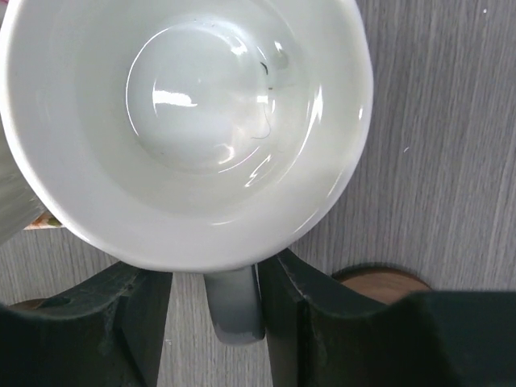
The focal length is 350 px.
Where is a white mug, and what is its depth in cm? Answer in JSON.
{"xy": [185, 105], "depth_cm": 13.4}
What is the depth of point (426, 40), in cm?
16.2
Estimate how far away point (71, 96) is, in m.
0.10
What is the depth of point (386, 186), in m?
0.18
